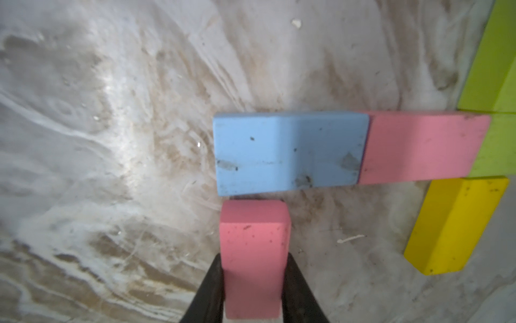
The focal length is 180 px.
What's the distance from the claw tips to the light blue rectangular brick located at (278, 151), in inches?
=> ~2.4 inches
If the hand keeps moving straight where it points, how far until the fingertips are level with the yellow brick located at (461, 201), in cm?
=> ~1.4 centimeters
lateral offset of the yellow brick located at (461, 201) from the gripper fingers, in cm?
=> right 10.8 centimeters
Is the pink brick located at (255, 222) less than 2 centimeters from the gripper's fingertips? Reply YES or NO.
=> NO
